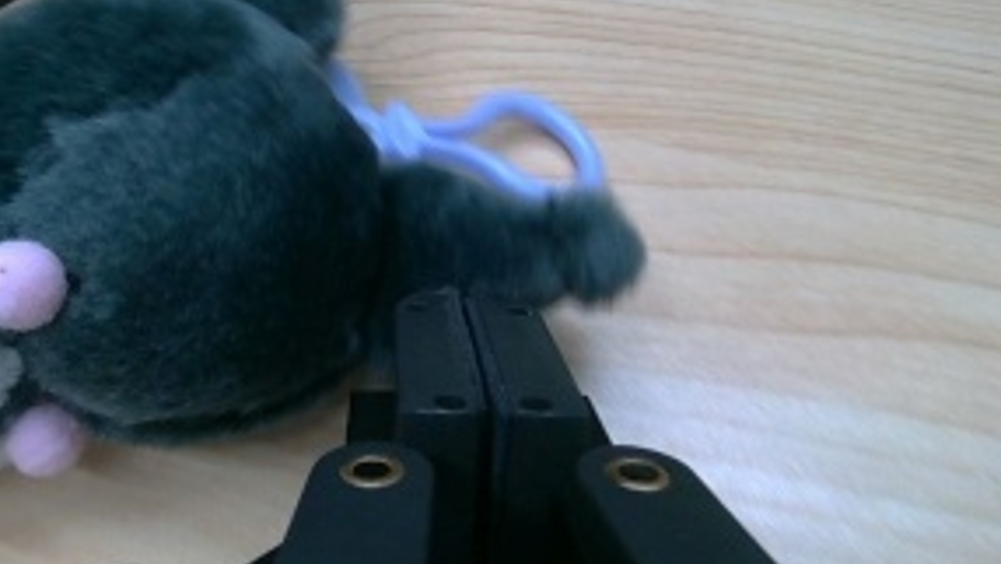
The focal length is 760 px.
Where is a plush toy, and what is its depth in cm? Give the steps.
Position in the image: (103, 246)
Opposite edges: (17, 11), (171, 439)
Span in the image = √((171 - 17)² + (439 - 11)²) = 455 px
Actual span ≈ 5.8 cm
Distance from the camera = focal length × actual span / span in the image = 760 × 5.8 / 455 = 9.7 cm
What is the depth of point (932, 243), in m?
0.137
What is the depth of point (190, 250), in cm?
9.4
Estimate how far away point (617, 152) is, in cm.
14.9
